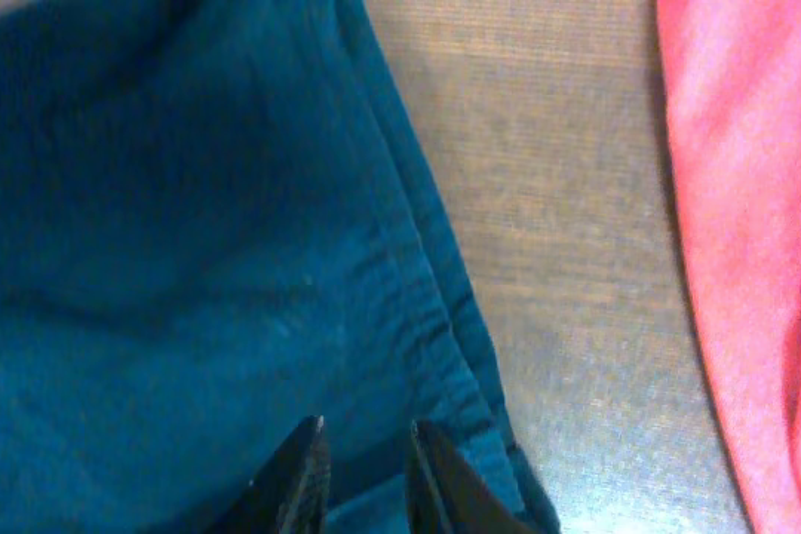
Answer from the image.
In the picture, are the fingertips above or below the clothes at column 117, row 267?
below
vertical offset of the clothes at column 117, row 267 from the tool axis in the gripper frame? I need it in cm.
down by 2.0
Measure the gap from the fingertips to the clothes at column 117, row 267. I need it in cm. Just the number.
17.0
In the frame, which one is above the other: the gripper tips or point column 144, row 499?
the gripper tips
